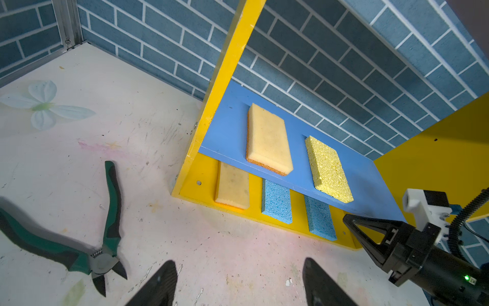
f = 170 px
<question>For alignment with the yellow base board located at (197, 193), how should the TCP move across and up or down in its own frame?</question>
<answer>Left 74 millimetres / down 104 millimetres</answer>
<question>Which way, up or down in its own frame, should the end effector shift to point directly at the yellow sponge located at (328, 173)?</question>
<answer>Down</answer>
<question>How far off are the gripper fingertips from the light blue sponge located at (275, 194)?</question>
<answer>About 327 millimetres</answer>
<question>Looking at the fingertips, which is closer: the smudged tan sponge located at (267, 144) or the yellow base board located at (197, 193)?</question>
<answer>The smudged tan sponge</answer>
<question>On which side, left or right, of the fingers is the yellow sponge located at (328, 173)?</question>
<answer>Right</answer>
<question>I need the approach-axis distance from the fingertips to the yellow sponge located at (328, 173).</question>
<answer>About 207 millimetres</answer>
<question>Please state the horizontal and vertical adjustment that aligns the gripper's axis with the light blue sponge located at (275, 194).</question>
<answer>Right 94 millimetres / down 151 millimetres</answer>
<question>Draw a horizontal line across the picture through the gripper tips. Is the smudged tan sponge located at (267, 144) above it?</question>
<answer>Yes</answer>
